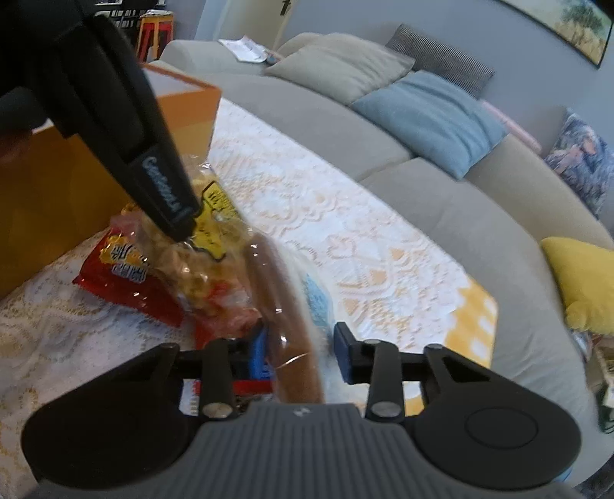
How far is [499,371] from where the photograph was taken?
425mm

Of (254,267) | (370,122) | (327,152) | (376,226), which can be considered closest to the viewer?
(254,267)

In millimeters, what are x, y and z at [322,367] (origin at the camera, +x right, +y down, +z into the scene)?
(9, 48, 122)

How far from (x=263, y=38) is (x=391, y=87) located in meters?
2.38

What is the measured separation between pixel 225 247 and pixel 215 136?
0.34 meters

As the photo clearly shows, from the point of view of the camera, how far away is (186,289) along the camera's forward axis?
16.7 cm

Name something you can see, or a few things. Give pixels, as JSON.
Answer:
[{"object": "clear-wrapped brown bread", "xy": [284, 307]}]

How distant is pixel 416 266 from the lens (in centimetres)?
36.3

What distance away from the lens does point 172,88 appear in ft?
0.92

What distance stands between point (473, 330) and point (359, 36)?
4.915 feet

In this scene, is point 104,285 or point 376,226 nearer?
point 104,285

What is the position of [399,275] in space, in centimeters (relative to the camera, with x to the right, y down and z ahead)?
(11.7, 2.0, 33.5)

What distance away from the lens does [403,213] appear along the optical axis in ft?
1.60

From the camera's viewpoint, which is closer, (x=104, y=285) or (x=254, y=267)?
(x=254, y=267)

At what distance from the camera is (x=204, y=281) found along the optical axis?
0.17 meters

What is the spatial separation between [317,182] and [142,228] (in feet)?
1.01

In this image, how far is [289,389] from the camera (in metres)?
0.12

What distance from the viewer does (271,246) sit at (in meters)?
0.14
